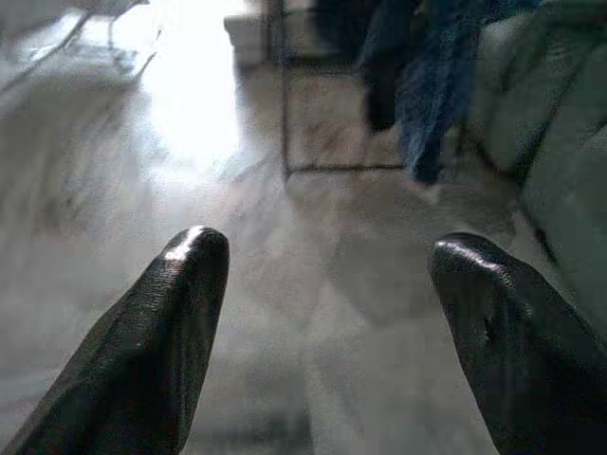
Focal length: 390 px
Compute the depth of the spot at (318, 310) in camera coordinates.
Approx. 86.7 cm.
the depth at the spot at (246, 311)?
Approx. 85.1 cm.
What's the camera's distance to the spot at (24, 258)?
Approx. 90.0 cm.
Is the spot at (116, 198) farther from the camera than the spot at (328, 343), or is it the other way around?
The spot at (116, 198).
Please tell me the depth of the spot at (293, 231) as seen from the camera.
Approx. 101.2 cm.
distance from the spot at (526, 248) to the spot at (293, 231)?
Approx. 62.8 cm.
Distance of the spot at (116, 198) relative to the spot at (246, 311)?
Approx. 50.9 cm.
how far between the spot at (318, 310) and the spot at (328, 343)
Approx. 8.0 cm.
